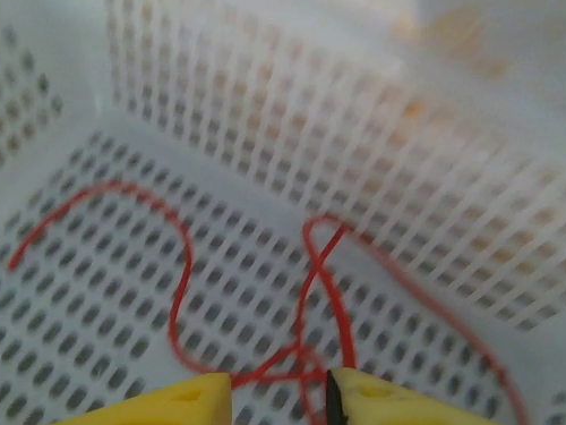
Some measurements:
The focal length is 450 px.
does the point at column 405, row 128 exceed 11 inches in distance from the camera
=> no
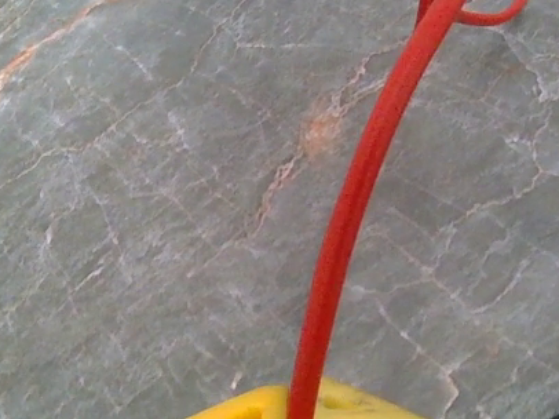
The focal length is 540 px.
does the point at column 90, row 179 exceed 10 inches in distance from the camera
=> no
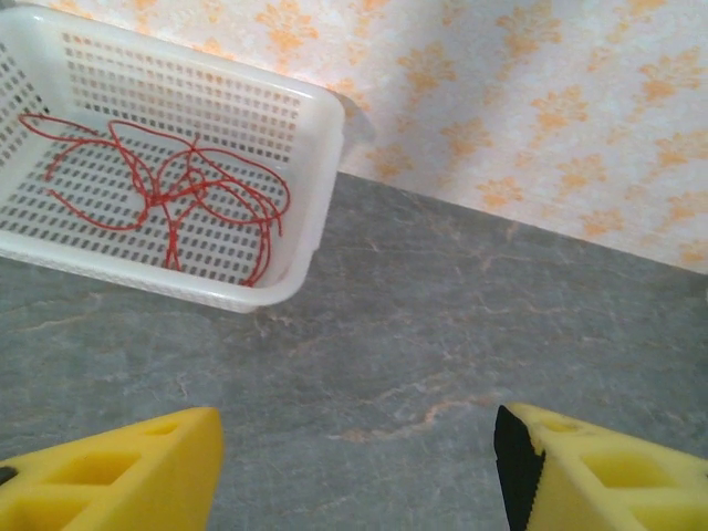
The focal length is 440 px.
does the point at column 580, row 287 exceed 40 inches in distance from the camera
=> no
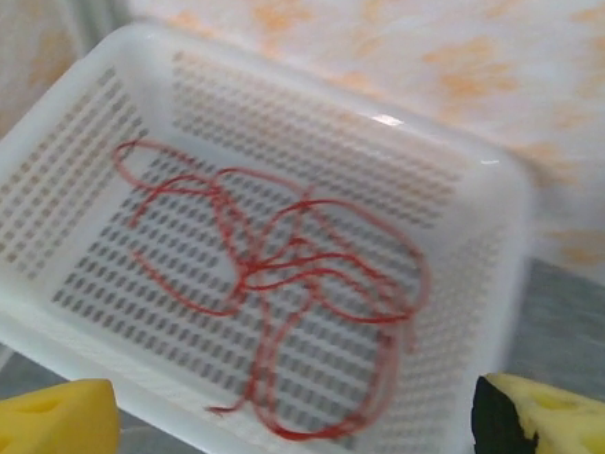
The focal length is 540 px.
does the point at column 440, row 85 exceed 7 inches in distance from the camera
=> yes
